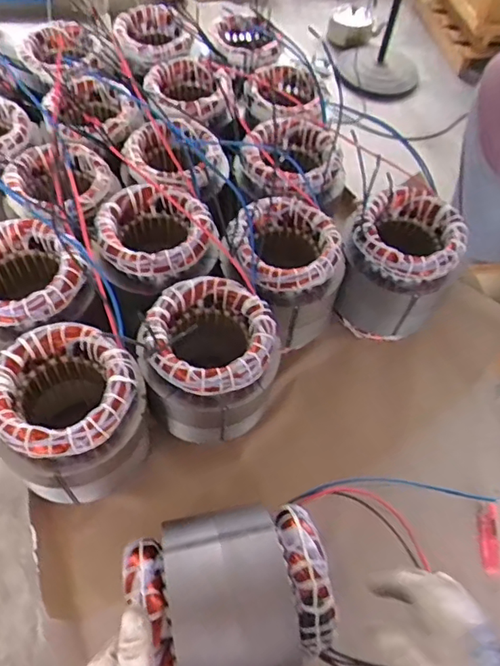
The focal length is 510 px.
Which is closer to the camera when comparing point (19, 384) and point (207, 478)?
point (19, 384)

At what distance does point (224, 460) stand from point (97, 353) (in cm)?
21.9

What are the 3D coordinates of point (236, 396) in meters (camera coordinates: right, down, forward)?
(-0.014, 0.069, 0.556)

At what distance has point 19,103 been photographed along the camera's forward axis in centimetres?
73.2

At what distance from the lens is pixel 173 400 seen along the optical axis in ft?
1.771

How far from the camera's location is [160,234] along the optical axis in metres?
0.681

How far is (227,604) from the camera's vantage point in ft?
1.371

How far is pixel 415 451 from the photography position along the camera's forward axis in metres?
0.736

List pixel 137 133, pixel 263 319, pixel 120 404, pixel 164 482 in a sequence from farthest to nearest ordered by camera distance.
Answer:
pixel 137 133 → pixel 164 482 → pixel 263 319 → pixel 120 404

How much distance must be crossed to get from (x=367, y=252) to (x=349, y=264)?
0.036 meters

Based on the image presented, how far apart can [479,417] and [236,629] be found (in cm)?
46.7

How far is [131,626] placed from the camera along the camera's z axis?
40.1 cm

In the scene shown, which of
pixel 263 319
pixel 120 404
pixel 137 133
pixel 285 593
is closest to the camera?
pixel 285 593

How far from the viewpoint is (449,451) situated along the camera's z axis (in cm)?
71.1

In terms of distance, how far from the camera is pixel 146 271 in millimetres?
585

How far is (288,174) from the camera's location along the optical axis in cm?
66.9

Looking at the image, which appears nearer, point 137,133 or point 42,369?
point 42,369

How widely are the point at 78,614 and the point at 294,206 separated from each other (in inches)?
20.72

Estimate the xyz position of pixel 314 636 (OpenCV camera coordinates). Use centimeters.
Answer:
(5.5, 25.9, 43.4)

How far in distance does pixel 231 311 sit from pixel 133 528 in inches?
10.88

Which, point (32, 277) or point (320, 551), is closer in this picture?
point (320, 551)

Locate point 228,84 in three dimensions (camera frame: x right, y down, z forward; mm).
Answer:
(-34, -398, 813)

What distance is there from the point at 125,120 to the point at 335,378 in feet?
1.588
